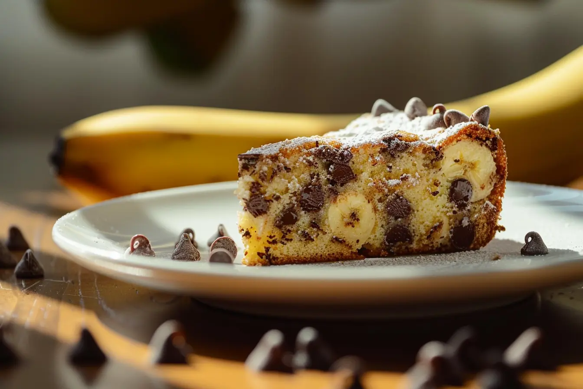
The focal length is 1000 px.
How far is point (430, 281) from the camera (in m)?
0.32
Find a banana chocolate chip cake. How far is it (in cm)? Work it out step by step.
Location: (374, 188)
Edges: (241, 212), (505, 165)
Span in pixels = √((505 - 241)² + (212 - 165)²) = 268 px
True span ≈ 11.3 cm
Depth = focal length × true span / span in pixels = 1000 × 11.3 / 268 = 42.2 cm
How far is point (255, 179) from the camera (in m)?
0.41
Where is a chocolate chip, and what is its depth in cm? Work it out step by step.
Location: (527, 352)
Edges: (511, 367), (542, 337)
Span in pixels = √((542 - 511)² + (367 - 337)²) = 43 px
True span ≈ 1.4 cm
Depth = focal length × true span / span in pixels = 1000 × 1.4 / 43 = 32.6 cm
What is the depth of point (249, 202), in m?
0.41
